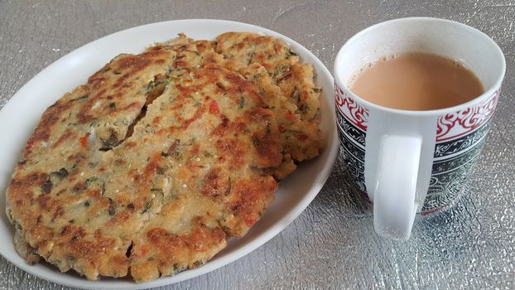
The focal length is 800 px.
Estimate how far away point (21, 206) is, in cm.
45.4
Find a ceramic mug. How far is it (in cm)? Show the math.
Pixel: (415, 137)
Opposite edges: (388, 236), (436, 19)
Size in pixels = sqrt((436 - 388)^2 + (236 - 19)^2) = 222 px
Real size: about 11.4 cm
Distance from the camera = focal length * real size / size in pixels = 800 * 11.4 / 222 = 41.1 cm
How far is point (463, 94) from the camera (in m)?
0.427
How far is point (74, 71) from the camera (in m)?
0.570
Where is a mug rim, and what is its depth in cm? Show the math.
Pixel: (420, 112)
Opposite edges: (334, 69), (504, 70)
Size in pixels = sqrt((504 - 334)^2 + (70 - 69)^2) = 170 px
Real size: about 8.7 cm
Distance from the camera = focal length * real size / size in pixels = 800 * 8.7 / 170 = 40.9 cm
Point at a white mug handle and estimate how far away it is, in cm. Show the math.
Pixel: (396, 186)
Opposite edges: (392, 238), (401, 136)
Size in pixels = sqrt((401 - 392)^2 + (238 - 136)^2) = 102 px
Real size: about 5.0 cm
Distance from the camera = focal length * real size / size in pixels = 800 * 5.0 / 102 = 39.2 cm
